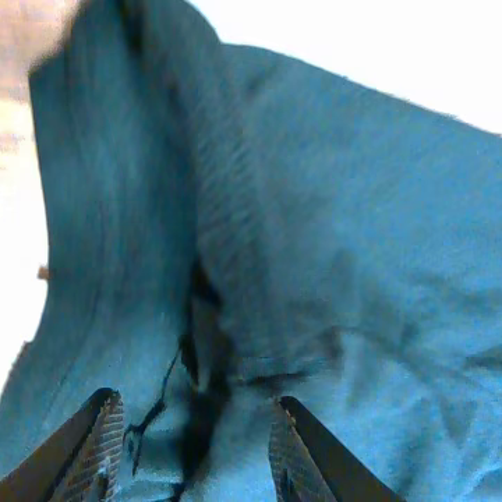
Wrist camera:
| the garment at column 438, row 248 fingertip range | 14.2 centimeters |
